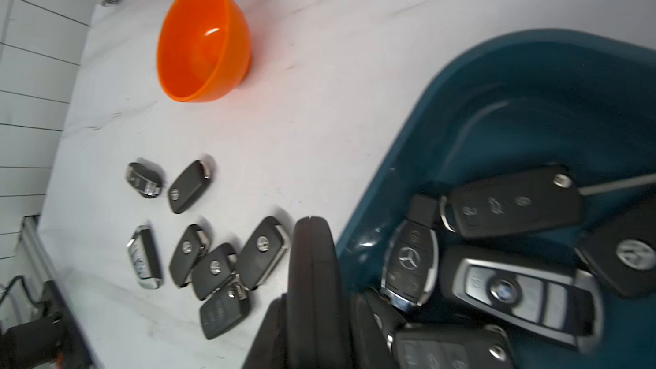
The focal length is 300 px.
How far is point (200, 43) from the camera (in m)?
0.330
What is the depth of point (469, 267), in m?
0.174
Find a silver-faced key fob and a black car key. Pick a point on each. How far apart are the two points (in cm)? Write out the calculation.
Silver-faced key fob: pixel (139, 247), depth ≈ 37.5 cm
Black car key: pixel (542, 296), depth ≈ 15.7 cm
Gap in the image plane ≈ 34.7 cm
Depth gap = 37.5 − 15.7 = 21.8 cm
Distance = √(gap in the image plane² + depth gap²) = √(34.7² + 21.8²) = 41.0 cm
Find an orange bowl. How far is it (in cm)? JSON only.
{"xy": [204, 38], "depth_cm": 32.9}
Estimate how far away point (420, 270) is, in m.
0.192
